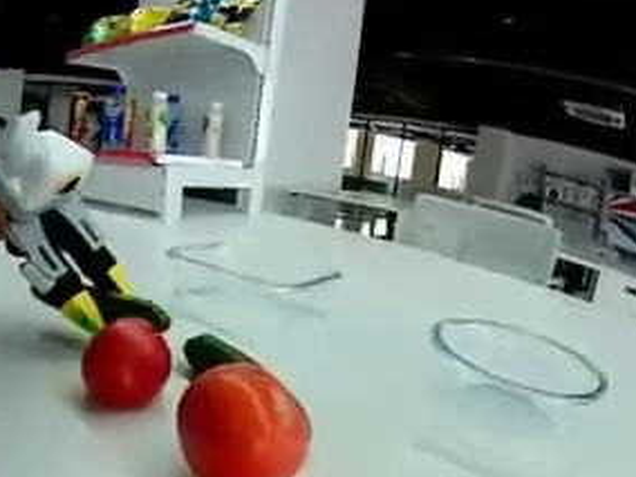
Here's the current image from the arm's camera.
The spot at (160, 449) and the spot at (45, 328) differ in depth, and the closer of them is the spot at (160, 449).
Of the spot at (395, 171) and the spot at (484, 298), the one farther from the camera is the spot at (395, 171).
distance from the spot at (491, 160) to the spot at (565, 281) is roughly 368 cm
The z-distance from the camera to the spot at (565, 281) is 248 cm.
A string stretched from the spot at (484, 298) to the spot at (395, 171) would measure 506 cm.
